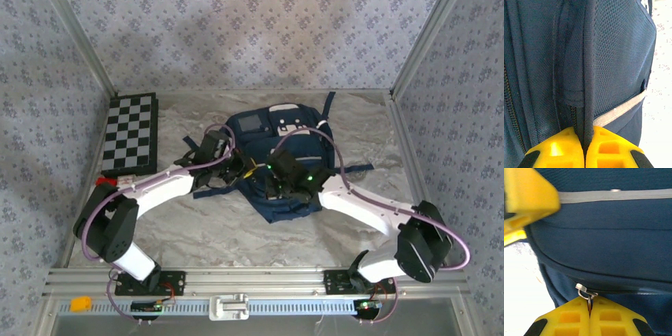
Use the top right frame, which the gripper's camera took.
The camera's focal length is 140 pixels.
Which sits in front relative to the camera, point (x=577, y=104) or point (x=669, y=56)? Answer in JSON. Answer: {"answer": "point (x=577, y=104)"}
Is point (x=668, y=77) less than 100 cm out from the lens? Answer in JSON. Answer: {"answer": true}
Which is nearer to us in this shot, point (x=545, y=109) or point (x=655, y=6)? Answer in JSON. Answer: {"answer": "point (x=545, y=109)"}
